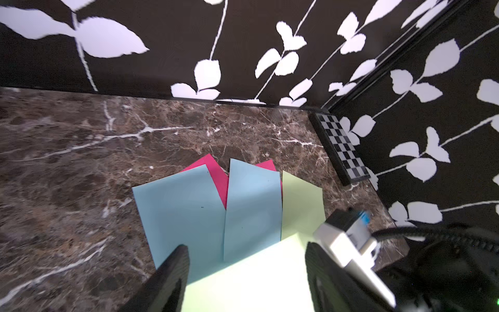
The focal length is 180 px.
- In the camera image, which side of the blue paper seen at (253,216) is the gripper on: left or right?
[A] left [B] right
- A
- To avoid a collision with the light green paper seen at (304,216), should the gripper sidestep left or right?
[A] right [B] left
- B
